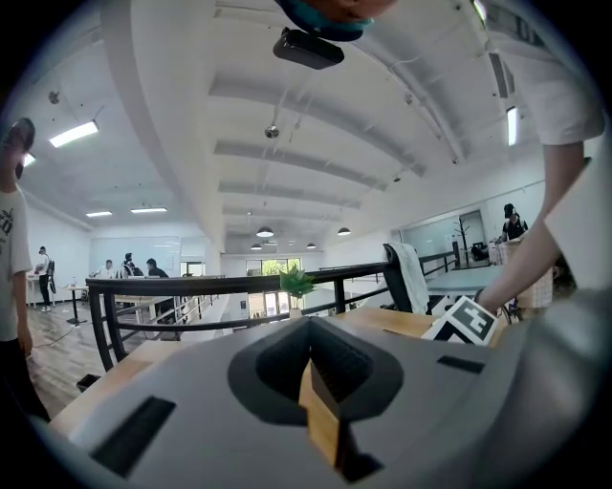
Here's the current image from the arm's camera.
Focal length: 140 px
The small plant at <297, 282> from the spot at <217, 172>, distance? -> The spot at <217, 172> lies at a distance from the small plant at <297, 282> of about 4.31 m.
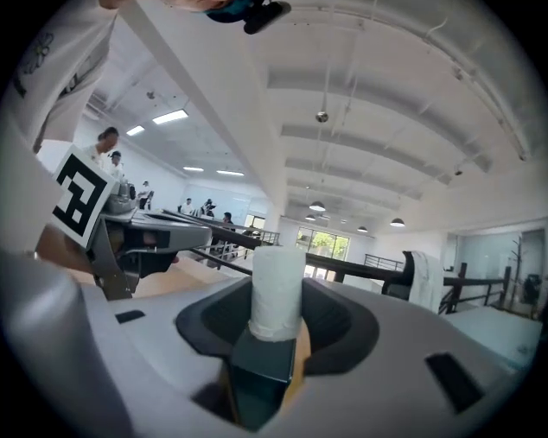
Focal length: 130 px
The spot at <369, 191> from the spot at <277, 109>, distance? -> The spot at <277, 109> lies at a distance from the spot at <369, 191> of about 4.59 m.
